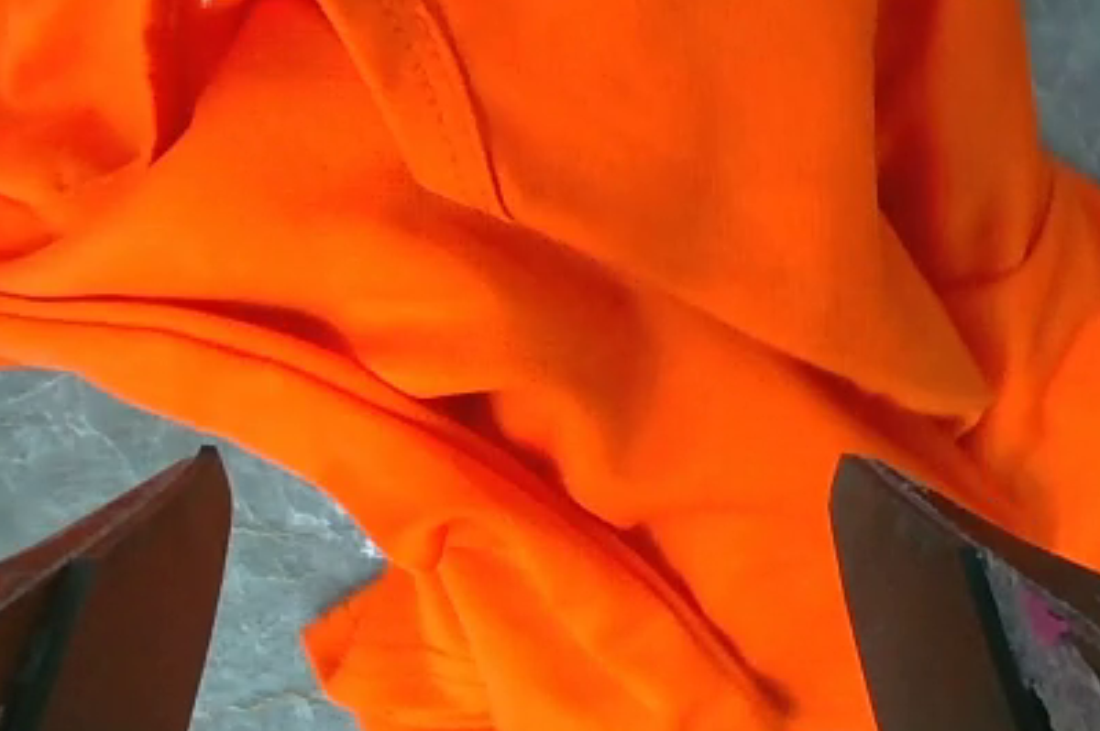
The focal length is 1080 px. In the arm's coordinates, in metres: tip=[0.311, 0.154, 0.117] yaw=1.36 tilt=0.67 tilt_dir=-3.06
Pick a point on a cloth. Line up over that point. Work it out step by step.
Cloth: at (471, 86)
Going straight down, the gripper lands at: (582, 395)
Gap right in the image ≈ -0.017 m
Gap up in the image ≈ 0.054 m
Image right, in the arm's axes = (cos(yaw), sin(yaw)) = (cos(1.36), sin(1.36)) = (0.209, 0.978)
Image up, in the arm's axes = (-sin(yaw), cos(yaw)) = (-0.978, 0.209)
Move = gap right × image right + gap up × image up = -0.017 × (0.209, 0.978) + 0.054 × (-0.978, 0.209) = (-0.056, -0.005) m
Goal = tip + move = (0.311, 0.154) + (-0.056, -0.005) = (0.255, 0.149) m
Distance to move = √((-0.056)² + (-0.005)²) = 0.056 m
Lined up before the move (within 0.02 m)? 0.056 ≥ 0.02, so no
